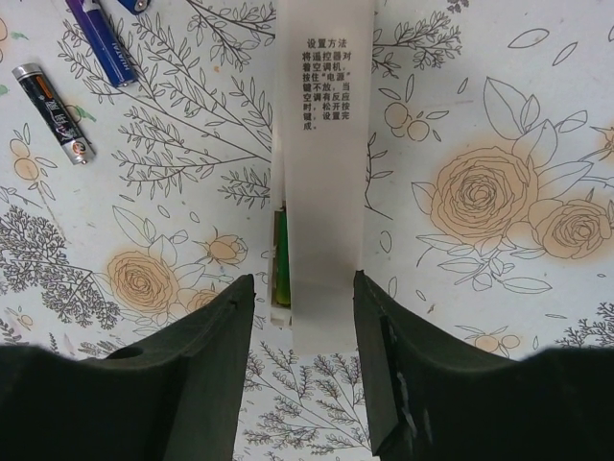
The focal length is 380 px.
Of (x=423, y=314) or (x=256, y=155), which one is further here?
(x=423, y=314)

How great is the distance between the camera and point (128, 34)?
14.7 centimetres

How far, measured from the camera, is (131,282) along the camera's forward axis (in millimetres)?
202

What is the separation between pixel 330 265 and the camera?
14.2 cm

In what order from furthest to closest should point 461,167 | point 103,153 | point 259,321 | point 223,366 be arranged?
point 259,321 > point 103,153 > point 461,167 > point 223,366

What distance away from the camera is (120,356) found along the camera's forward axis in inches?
2.79

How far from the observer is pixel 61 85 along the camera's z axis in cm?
16.0

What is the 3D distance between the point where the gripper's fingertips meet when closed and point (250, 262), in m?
0.044

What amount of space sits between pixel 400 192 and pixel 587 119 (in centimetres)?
7.1

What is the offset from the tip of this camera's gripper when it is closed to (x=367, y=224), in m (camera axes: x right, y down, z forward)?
(0.028, -0.024, 0.017)

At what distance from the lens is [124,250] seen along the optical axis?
0.193m

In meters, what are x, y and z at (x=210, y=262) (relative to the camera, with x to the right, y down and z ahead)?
(-0.048, 0.014, 0.188)

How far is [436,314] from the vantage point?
18.1cm

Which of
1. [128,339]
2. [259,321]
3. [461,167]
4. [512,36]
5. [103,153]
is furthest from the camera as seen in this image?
[128,339]

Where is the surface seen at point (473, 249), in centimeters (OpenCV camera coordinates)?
(7.2, 0.6, 16.4)

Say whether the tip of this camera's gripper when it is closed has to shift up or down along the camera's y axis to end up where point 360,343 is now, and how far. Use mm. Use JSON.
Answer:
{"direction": "down", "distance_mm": 19}

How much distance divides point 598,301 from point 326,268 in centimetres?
12.4

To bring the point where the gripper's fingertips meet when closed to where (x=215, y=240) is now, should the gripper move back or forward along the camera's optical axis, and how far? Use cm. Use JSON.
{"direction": "forward", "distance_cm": 3.3}

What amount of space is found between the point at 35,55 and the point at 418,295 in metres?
0.198

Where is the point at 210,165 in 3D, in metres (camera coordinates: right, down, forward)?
(-0.043, -0.030, 0.166)

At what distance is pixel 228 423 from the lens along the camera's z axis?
0.102m

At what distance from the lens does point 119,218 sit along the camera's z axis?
7.29 inches

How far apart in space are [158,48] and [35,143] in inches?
3.13

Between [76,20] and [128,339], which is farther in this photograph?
[128,339]

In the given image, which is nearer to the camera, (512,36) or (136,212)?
(512,36)

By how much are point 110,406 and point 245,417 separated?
8.25 inches

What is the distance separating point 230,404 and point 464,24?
0.143 metres
